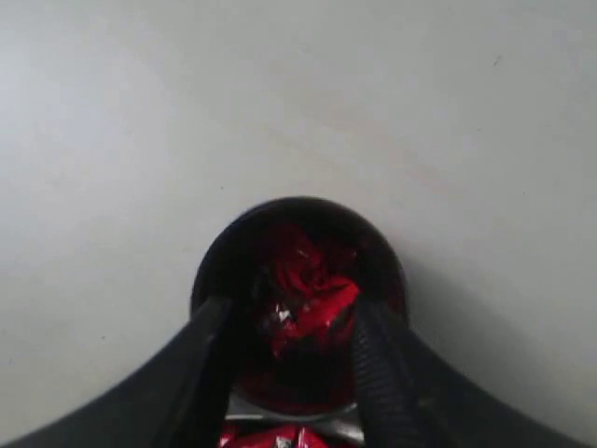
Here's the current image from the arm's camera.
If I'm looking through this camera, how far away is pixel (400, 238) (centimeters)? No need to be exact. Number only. 21
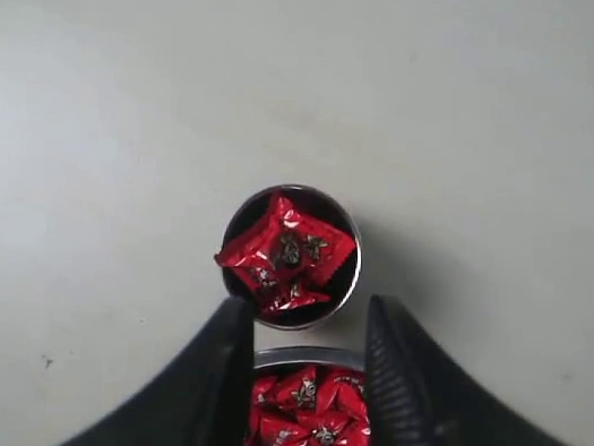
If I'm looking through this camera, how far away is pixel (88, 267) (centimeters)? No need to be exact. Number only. 34
